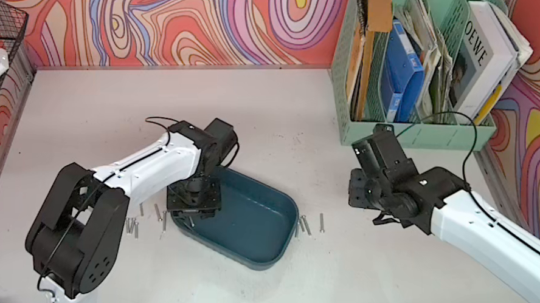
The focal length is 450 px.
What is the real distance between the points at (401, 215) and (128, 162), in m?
0.37
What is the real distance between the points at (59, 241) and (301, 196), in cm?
62.1
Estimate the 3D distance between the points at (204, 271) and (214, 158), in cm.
30.2
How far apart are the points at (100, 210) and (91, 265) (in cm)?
6.1
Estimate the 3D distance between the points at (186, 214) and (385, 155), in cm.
37.2
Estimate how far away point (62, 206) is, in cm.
51.6
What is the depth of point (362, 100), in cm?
95.7
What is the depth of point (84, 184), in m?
0.54
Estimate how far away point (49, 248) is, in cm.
51.1
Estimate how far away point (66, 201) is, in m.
0.51
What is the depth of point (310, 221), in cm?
94.4
